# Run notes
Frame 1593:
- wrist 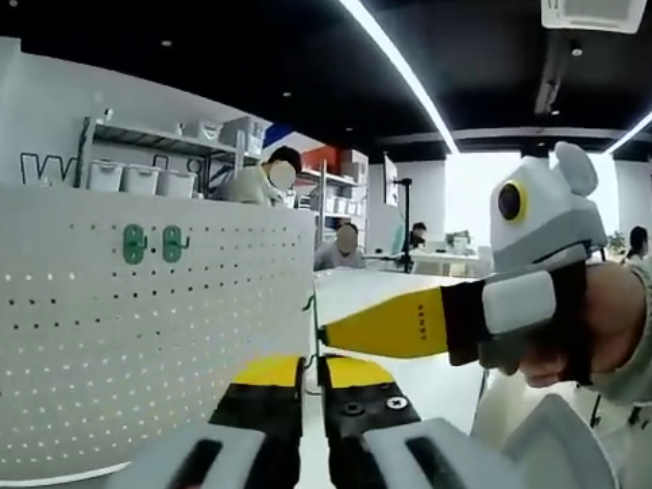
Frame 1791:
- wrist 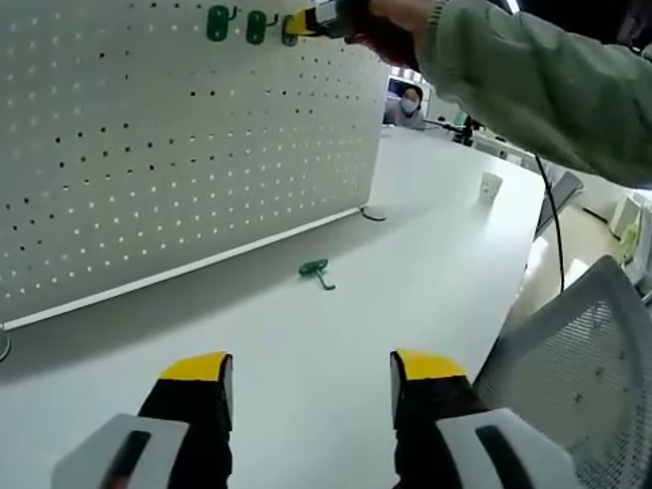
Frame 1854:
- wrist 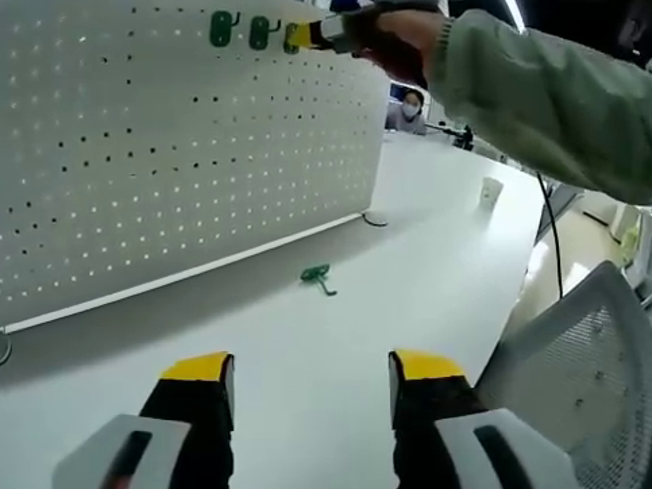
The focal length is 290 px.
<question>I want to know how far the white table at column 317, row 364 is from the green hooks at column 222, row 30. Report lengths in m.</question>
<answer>0.374 meters</answer>
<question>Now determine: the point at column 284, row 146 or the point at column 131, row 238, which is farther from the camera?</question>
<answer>the point at column 284, row 146</answer>
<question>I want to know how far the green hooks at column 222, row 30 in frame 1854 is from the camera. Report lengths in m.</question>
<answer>0.232 meters</answer>
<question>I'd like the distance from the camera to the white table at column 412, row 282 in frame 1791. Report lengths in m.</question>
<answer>0.405 meters</answer>
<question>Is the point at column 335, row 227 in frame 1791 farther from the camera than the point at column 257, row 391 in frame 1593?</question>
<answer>yes</answer>
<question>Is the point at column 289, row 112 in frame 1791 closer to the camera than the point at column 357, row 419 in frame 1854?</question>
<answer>no</answer>
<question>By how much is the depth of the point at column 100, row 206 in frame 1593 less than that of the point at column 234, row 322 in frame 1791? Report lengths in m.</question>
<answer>0.075 meters</answer>
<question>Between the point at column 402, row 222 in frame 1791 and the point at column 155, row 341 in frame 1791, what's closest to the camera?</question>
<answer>the point at column 155, row 341 in frame 1791</answer>
